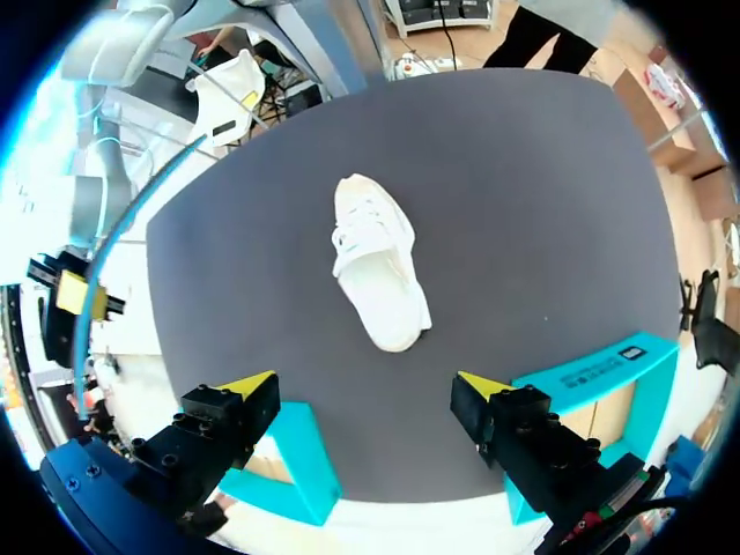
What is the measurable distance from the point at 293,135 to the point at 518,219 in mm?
492

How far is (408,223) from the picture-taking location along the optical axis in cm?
39.2

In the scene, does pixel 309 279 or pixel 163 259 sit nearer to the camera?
pixel 309 279

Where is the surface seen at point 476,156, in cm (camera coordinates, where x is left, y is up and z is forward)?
(-19.6, 22.8, 36.6)

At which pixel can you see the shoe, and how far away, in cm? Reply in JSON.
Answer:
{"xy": [375, 272], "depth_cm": 32.2}

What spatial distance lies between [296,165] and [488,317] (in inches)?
18.62

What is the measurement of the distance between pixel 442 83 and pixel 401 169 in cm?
24.0

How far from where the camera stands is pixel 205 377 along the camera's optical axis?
56.7 centimetres

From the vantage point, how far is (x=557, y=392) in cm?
26.1

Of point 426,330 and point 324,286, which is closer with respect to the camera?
point 426,330

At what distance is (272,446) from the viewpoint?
0.420 metres

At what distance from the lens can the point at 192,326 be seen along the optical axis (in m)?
0.568

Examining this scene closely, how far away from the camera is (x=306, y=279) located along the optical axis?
458mm

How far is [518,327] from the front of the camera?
35.8 centimetres

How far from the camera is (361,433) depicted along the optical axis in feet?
1.450

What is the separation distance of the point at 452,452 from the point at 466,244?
1.347 ft

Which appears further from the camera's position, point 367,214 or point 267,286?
point 267,286

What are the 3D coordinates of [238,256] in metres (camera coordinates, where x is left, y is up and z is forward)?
(0.295, 0.062, 0.504)
